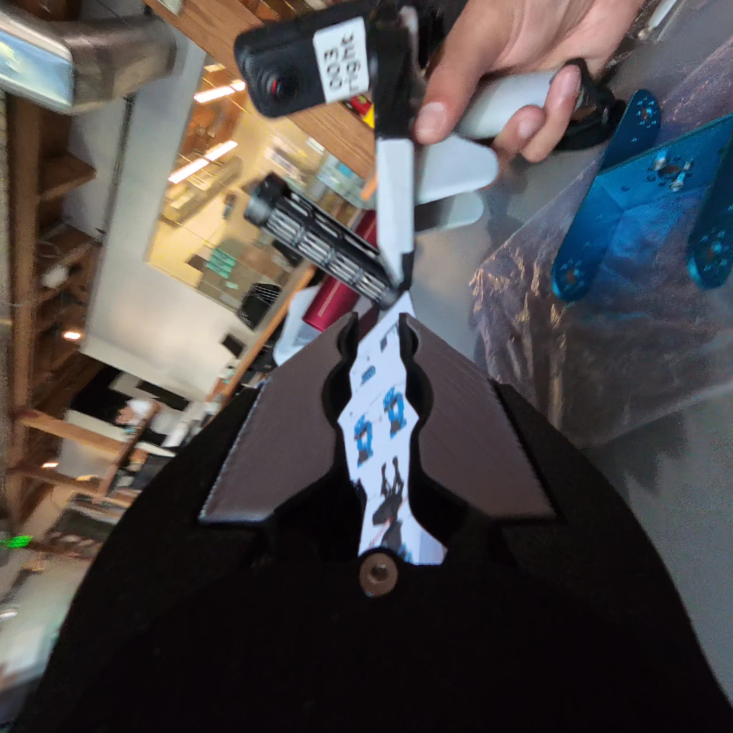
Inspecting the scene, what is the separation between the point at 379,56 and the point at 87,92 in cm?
328.5

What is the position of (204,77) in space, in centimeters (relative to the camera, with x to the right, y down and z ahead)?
(-162.3, -294.1, 348.0)

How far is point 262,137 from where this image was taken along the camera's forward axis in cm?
407.7

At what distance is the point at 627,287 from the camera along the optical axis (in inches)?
5.82

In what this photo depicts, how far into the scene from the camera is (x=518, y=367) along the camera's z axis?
0.181m

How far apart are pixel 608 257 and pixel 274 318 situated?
68.71 inches

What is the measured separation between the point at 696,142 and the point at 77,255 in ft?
19.994

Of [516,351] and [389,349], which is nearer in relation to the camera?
[516,351]

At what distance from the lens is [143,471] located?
3798mm

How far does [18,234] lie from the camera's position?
131.93 inches

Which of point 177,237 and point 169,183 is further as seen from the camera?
point 177,237

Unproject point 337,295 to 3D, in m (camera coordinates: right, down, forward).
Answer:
(-0.040, -0.105, 0.511)

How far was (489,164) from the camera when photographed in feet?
0.533

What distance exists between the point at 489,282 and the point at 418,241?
0.216 m

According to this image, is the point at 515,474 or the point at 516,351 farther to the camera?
the point at 516,351

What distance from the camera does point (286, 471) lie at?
7.3 centimetres

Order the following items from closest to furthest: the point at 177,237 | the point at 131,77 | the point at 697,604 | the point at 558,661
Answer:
the point at 558,661 → the point at 697,604 → the point at 131,77 → the point at 177,237

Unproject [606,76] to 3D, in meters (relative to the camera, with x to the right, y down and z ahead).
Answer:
(0.182, -0.219, 0.241)

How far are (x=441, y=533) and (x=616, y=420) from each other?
94 mm

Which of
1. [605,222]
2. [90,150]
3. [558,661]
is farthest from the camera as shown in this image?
[90,150]

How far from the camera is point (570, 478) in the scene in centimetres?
6.9

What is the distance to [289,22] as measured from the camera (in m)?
0.194

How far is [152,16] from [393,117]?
441.4 cm
